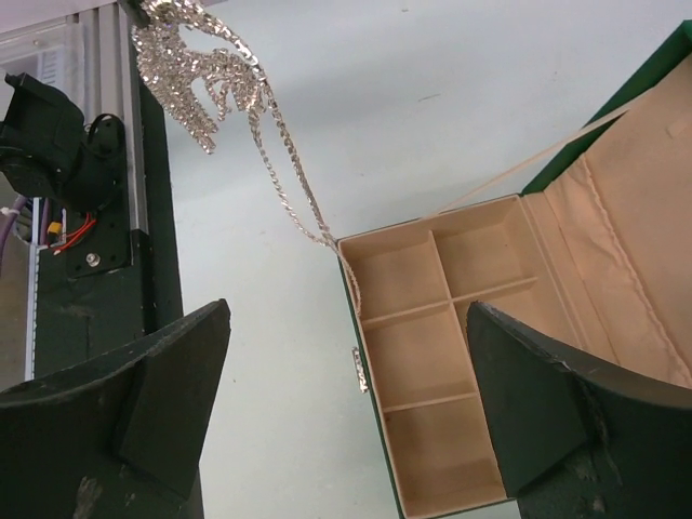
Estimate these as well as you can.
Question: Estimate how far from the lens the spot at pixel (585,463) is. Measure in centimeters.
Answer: 7.5

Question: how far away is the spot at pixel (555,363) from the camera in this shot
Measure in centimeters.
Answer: 8.9

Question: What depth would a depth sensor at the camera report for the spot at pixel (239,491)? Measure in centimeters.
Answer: 37.1

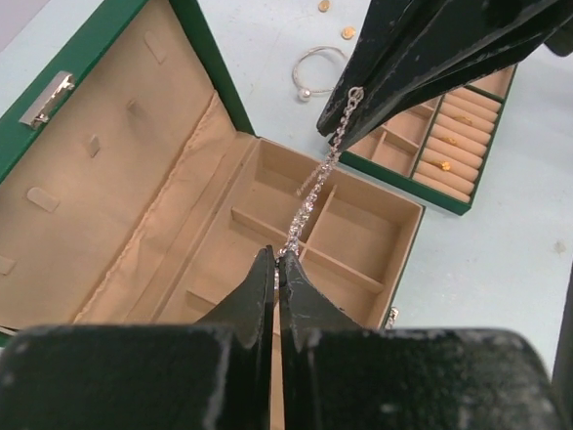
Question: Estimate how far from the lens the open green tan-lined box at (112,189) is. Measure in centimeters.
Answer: 25.4

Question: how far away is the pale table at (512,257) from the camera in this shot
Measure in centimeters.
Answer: 39.4

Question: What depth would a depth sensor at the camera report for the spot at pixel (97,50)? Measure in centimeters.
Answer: 19.6

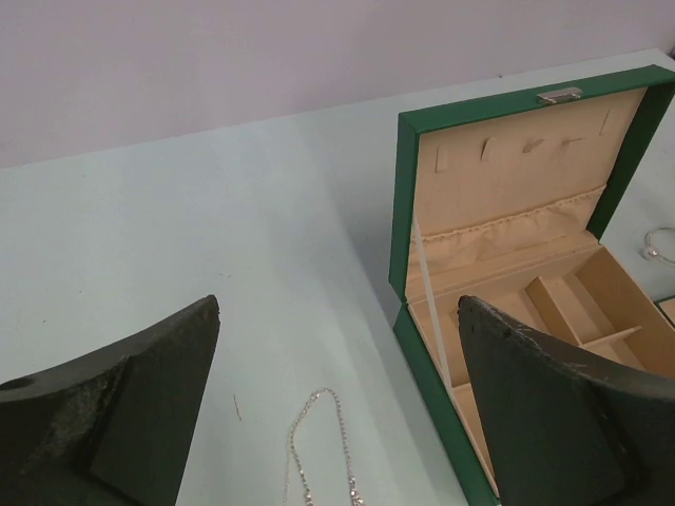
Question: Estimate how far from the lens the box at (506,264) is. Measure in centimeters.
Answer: 40.0

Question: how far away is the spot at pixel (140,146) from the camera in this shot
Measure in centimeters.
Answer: 54.4

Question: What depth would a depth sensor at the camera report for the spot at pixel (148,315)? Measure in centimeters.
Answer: 42.0

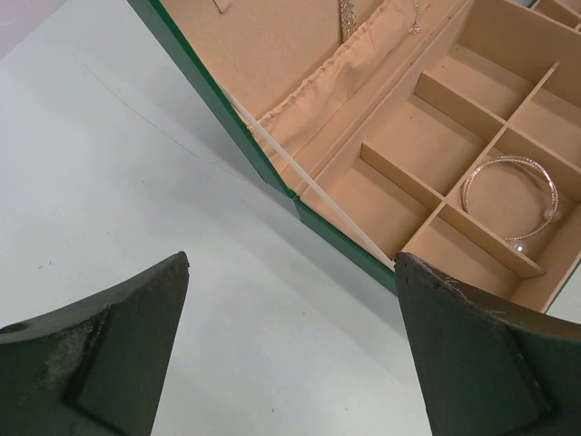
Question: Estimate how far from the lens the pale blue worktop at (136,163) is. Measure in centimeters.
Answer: 34.5

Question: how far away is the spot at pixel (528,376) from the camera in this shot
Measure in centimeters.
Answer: 6.6

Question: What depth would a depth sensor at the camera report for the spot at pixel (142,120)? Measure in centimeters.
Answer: 35.8

